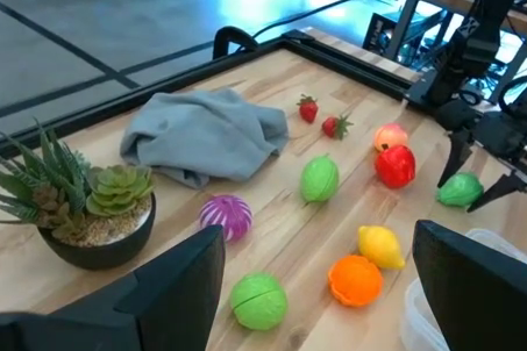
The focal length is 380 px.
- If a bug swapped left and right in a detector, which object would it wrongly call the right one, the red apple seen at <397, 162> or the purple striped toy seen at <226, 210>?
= the purple striped toy
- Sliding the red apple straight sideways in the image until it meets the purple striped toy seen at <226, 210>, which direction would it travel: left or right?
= left
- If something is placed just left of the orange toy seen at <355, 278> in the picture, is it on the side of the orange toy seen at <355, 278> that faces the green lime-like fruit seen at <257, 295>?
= yes
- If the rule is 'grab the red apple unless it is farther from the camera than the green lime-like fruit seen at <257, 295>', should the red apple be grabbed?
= no
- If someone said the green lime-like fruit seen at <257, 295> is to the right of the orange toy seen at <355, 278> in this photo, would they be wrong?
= yes
